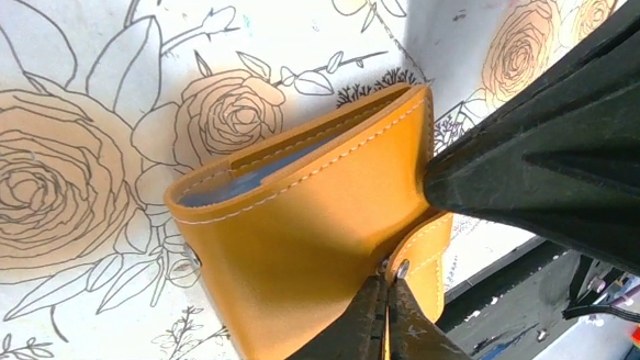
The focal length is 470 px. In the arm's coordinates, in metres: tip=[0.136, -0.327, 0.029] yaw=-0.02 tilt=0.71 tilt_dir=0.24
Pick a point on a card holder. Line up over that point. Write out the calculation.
Card holder: at (294, 213)
Going straight down, the gripper lands at: (348, 253)
Gap right in the image ≈ -0.025 m
Gap up in the image ≈ 0.040 m
Image right, in the arm's axes = (cos(yaw), sin(yaw)) = (cos(-0.02), sin(-0.02)) = (1.000, -0.020)
Image up, in the arm's axes = (-sin(yaw), cos(yaw)) = (0.020, 1.000)
Move = gap right × image right + gap up × image up = -0.025 × (1.000, -0.020) + 0.040 × (0.020, 1.000) = (-0.024, 0.041) m
Goal = tip + move = (0.136, -0.327) + (-0.024, 0.041) = (0.112, -0.286) m
Length of the move = √((-0.024)² + 0.041²) = 0.048 m
Lined up to begin with (within 0.02 m)? 0.048 ≥ 0.02, so no
